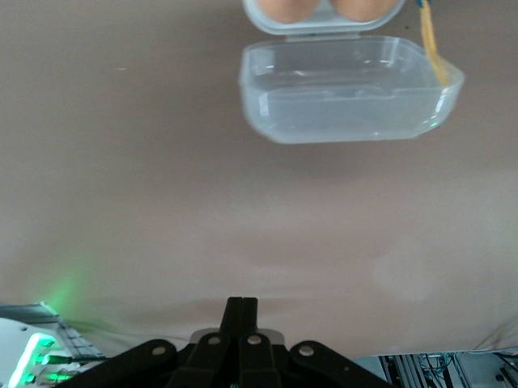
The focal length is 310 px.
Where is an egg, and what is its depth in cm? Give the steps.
Pixel: (299, 12)
Opposite edges: (263, 11), (313, 11)
Span in the image = 313 - 263 = 50 px
Physical span ≈ 3.0 cm
Distance from the camera = focal length · physical span / span in the image = 310 · 3.0 / 50 = 18.6 cm
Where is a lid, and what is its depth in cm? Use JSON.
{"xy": [324, 20], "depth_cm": 20.1}
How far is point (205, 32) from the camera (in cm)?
23.3
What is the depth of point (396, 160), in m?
0.317
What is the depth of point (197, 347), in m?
0.114
